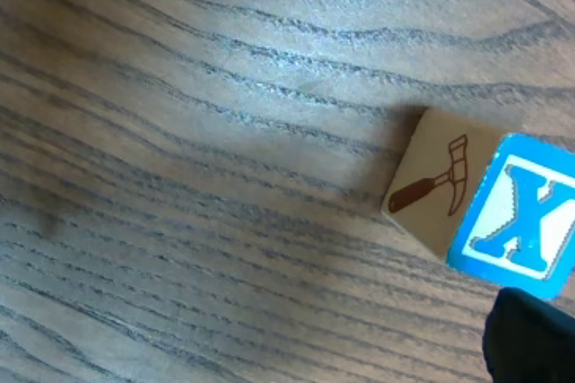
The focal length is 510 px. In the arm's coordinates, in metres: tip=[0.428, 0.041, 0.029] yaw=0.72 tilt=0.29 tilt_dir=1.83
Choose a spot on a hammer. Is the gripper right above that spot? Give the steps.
Hammer: at (415, 191)
Spot straight below the gripper: (193, 239)
Gap right in the image ≈ 0.052 m
Gap up in the image ≈ 0.015 m
Image right, in the arm's axes = (cos(yaw), sin(yaw)) = (cos(0.72), sin(0.72)) = (0.752, 0.659)
Image up, in the arm's axes = (-sin(yaw), cos(yaw)) = (-0.659, 0.752)
Move = gap right * image right + gap up * image up = 0.052 * (0.752, 0.659) + 0.015 * (-0.659, 0.752) = (0.029, 0.046) m
Target = tip + move = (0.428, 0.041) + (0.029, 0.046) = (0.457, 0.087) m
Distance to move = sqrt(0.029^2 + 0.046^2) = 0.054 m
Lined up (within 0.02 m)? 0.054 >= 0.02, so no
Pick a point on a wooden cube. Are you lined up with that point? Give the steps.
Wooden cube: at (495, 196)
Spot straight below the gripper: (193, 239)
Gap right in the image ≈ 0.060 m
Gap up in the image ≈ 0.019 m
Image right, in the arm's axes = (cos(yaw), sin(yaw)) = (cos(0.72), sin(0.72)) = (0.752, 0.659)
Image up, in the arm's axes = (-sin(yaw), cos(yaw)) = (-0.659, 0.752)
Move = gap right * image right + gap up * image up = 0.060 * (0.752, 0.659) + 0.019 * (-0.659, 0.752) = (0.033, 0.054) m
Target = tip + move = (0.428, 0.041) + (0.033, 0.054) = (0.461, 0.095) m
Distance to move = sqrt(0.033^2 + 0.054^2) = 0.063 m
Lined up (within 0.02 m)? 0.063 >= 0.02, so no
